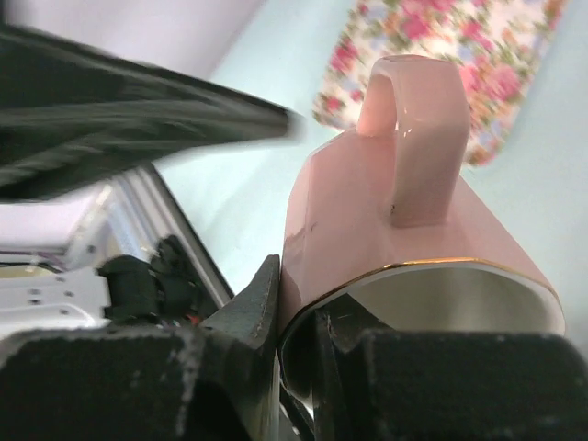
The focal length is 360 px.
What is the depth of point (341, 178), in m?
0.12
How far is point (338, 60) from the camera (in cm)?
43.5
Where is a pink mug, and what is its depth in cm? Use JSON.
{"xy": [389, 230], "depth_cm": 9.2}
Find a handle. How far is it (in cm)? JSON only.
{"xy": [415, 107], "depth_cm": 7.6}
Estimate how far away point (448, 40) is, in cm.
37.3
